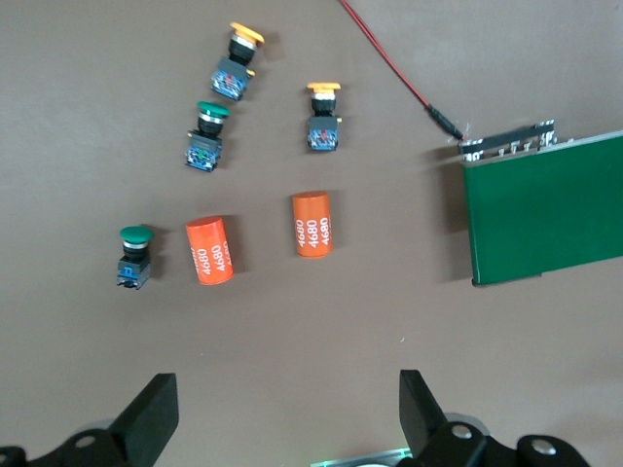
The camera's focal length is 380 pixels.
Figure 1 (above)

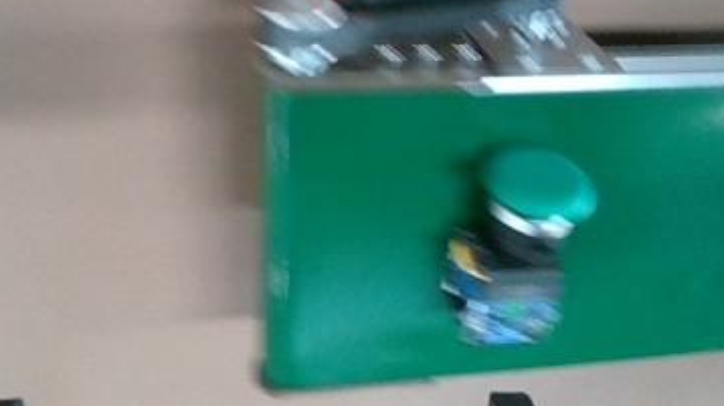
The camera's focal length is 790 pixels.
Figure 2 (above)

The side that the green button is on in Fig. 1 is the left.
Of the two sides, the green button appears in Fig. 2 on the right.
